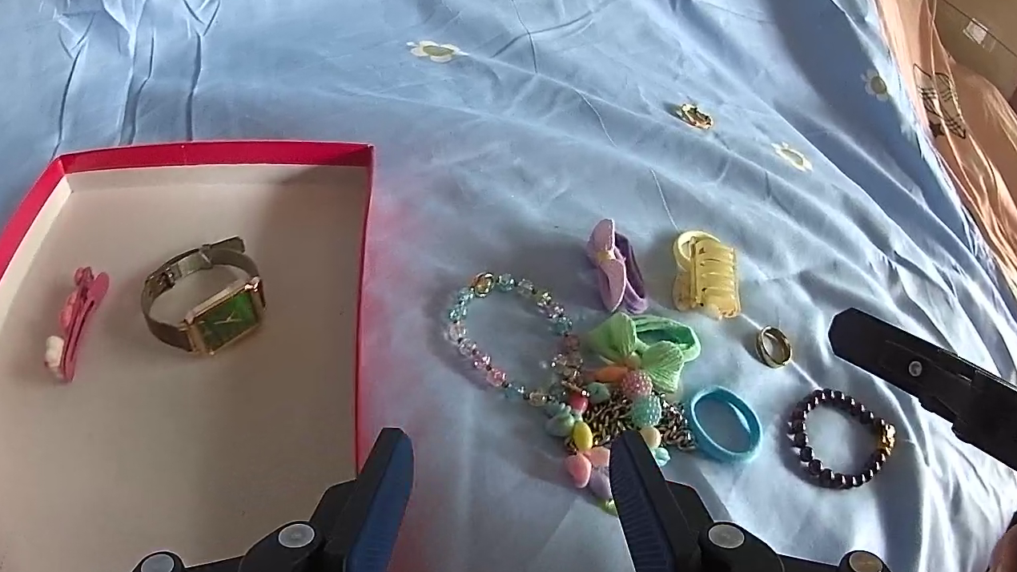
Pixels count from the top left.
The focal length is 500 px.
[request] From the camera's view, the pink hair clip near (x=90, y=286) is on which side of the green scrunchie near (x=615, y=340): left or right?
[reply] Left.
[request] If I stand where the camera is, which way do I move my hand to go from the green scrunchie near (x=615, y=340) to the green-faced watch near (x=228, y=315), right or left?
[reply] Left.
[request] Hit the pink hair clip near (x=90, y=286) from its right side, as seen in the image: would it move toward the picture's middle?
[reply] No.
